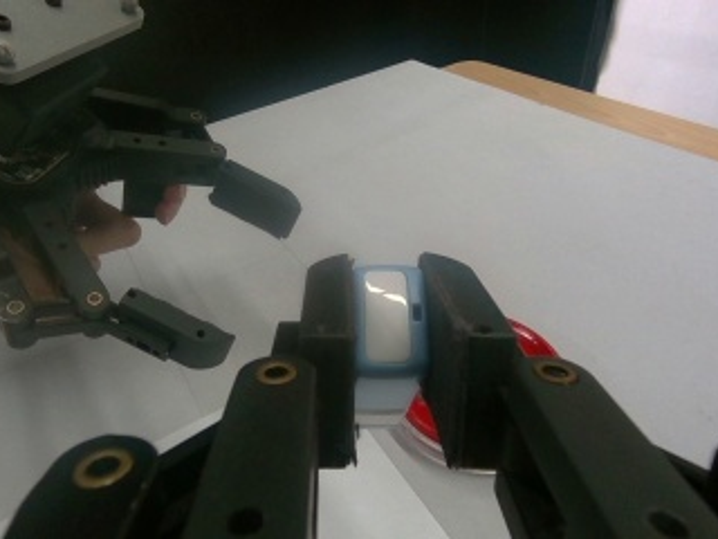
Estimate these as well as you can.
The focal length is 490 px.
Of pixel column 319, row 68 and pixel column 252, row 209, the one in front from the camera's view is pixel column 252, row 209.
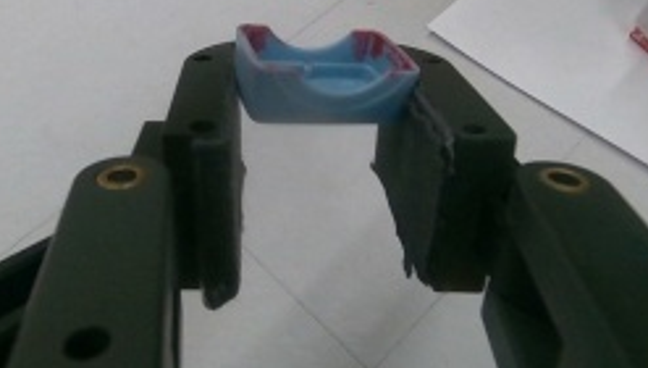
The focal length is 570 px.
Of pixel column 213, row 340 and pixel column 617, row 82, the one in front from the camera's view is pixel column 213, row 340.
